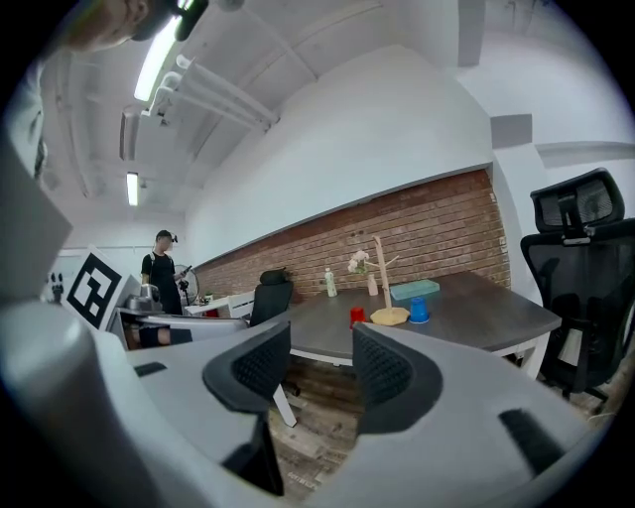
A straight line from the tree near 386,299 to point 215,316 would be 3.3m long.
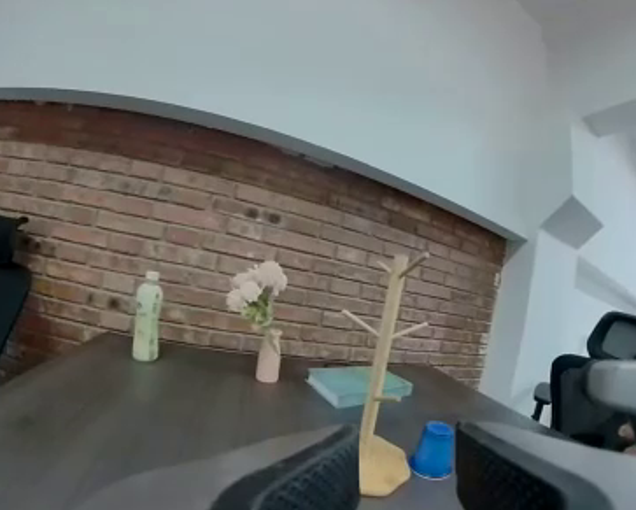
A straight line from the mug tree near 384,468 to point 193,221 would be 0.8m long.
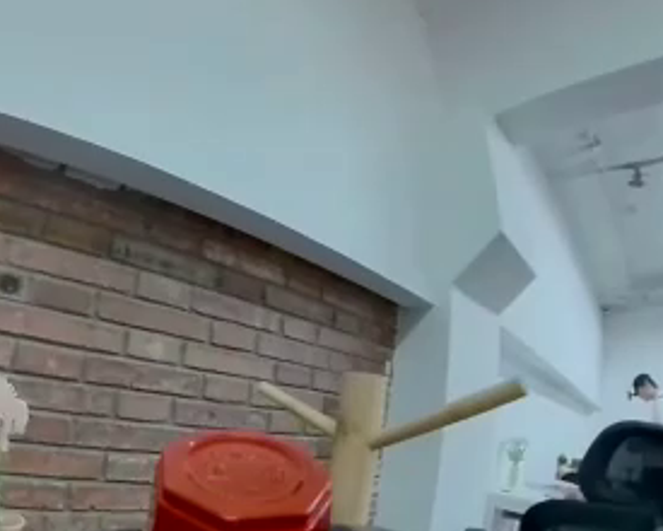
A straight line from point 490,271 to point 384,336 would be 0.4m long.
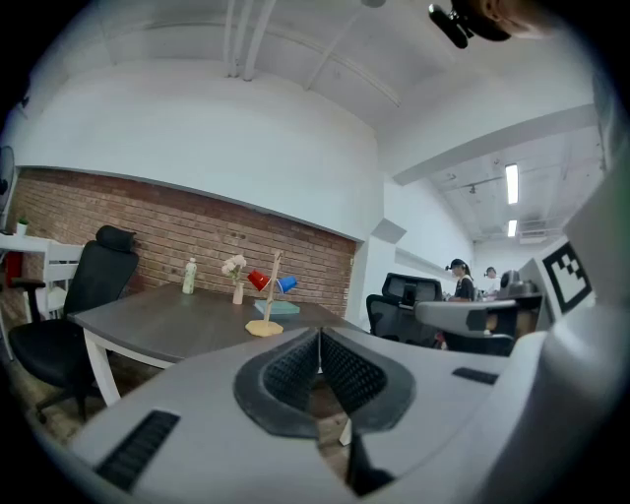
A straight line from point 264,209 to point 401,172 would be 1.4m long.
